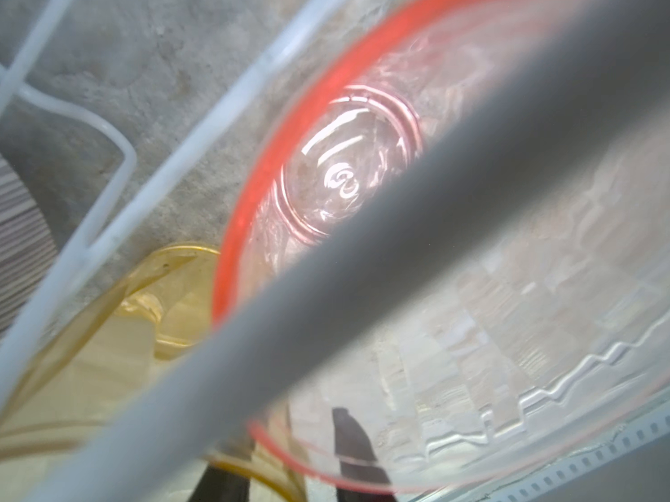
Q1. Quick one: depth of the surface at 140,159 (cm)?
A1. 10.6cm.

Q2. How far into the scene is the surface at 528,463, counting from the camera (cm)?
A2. 26.6cm.

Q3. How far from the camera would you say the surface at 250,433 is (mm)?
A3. 81mm.

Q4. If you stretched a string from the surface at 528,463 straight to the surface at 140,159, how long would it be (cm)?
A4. 34.0cm.

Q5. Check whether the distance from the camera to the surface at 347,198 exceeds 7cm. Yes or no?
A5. Yes.

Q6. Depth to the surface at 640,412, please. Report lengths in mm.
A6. 260mm.

